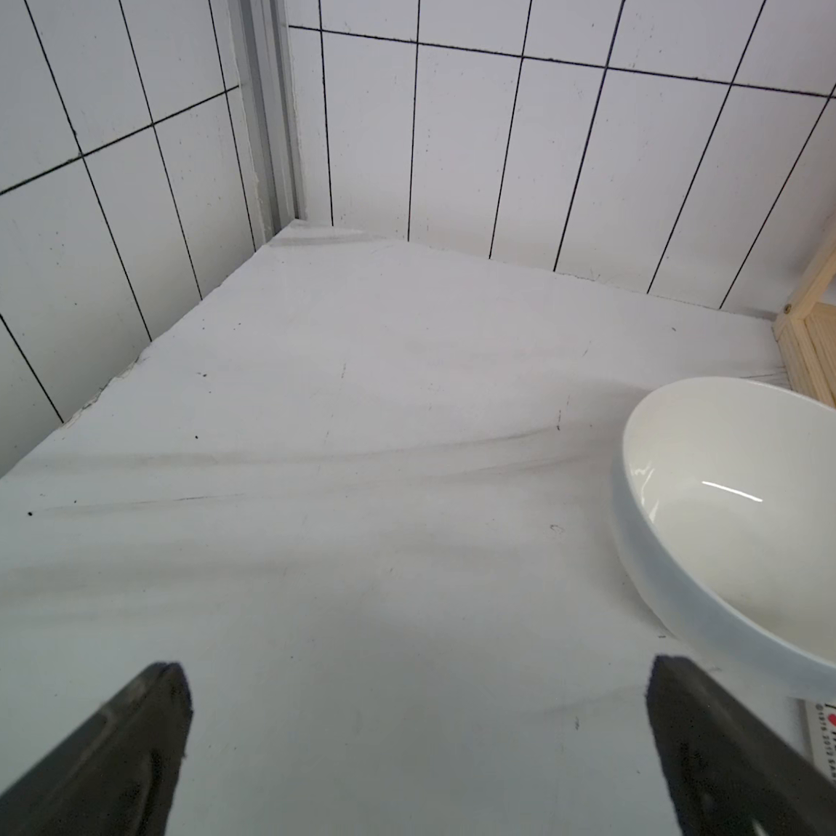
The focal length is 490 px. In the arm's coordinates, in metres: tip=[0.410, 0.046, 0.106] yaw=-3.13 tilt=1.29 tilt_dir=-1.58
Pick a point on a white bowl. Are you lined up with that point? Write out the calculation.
White bowl: at (804, 555)
Spot straight below the gripper: (385, 796)
Offset right in the image: about 0.173 m
Offset up in the image: about 0.074 m
Image right, in the arm's axes = (cos(yaw), sin(yaw)) = (cos(-3.13), sin(-3.13)) = (-1.000, -0.012)
Image up, in the arm's axes = (-sin(yaw), cos(yaw)) = (0.012, -1.000)
Move = offset right * image right + offset up * image up = 0.173 * (-1.000, -0.012) + 0.074 * (0.012, -1.000) = (-0.172, -0.076) m
Target = tip + move = (0.410, 0.046) + (-0.172, -0.076) = (0.238, -0.030) m
Distance to move = sqrt((-0.172)^2 + (-0.076)^2) = 0.188 m
Lined up (within 0.02 m)? 0.188 >= 0.02, so no
